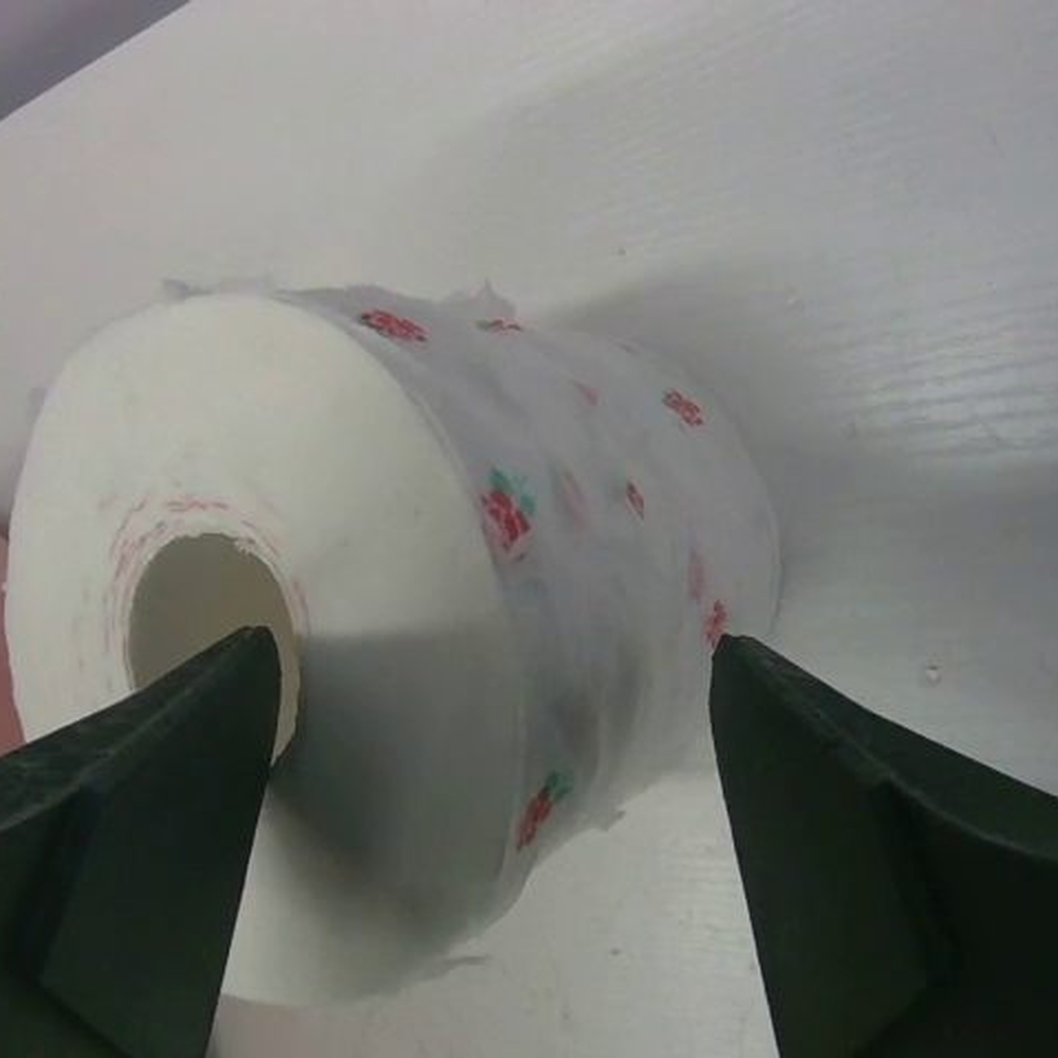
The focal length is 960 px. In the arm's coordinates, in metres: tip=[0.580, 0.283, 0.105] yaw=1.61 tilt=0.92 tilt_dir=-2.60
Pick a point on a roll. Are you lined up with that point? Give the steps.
Roll: pixel (406, 479)
Where the gripper would land, going straight down: (493, 644)
Offset right in the image ≈ 0.006 m (measured parallel to the ground, though from here the point appears left of the landing spot)
Offset up in the image ≈ 0.028 m
Image right, in the arm's axes = (cos(yaw), sin(yaw)) = (cos(1.61), sin(1.61)) = (-0.039, 0.999)
Image up, in the arm's axes = (-sin(yaw), cos(yaw)) = (-0.999, -0.039)
Move = offset right × image right + offset up × image up = 0.006 × (-0.039, 0.999) + 0.028 × (-0.999, -0.039) = (-0.028, 0.005) m
Target = tip + move = (0.580, 0.283) + (-0.028, 0.005) = (0.552, 0.288) m
Distance to move = √((-0.028)² + 0.005²) = 0.028 m
Lined up (within 0.02 m)? 0.028 ≥ 0.02, so no
